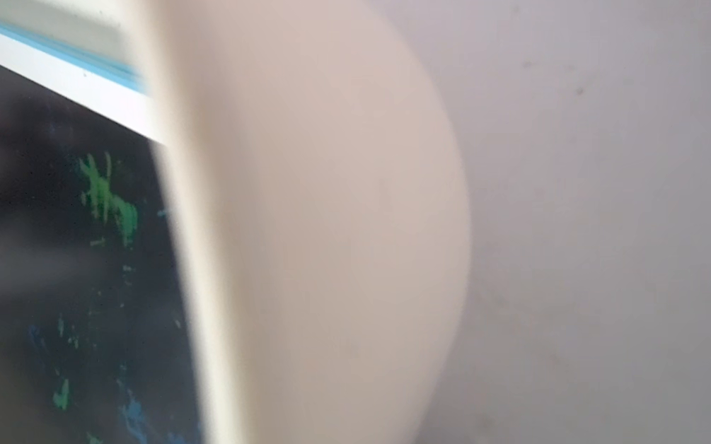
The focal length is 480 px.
Q: Estimate the distance between the camera and the surface at (545,148).
A: 8.5 cm
Q: How much distance lies between the surface at (127,126) and the surface at (51,7), point to point?
A: 5.1 cm
Q: What distance separates the surface at (695,363) from the camera?
A: 8.1 cm
Q: Which sits further from the lens, the surface at (618,351) or the surface at (51,7)?
A: the surface at (51,7)
Q: Distance of the surface at (107,83) from the lens?
A: 11.2 cm
Q: How much distance separates the camera from the surface at (127,126)?
A: 11.2 cm
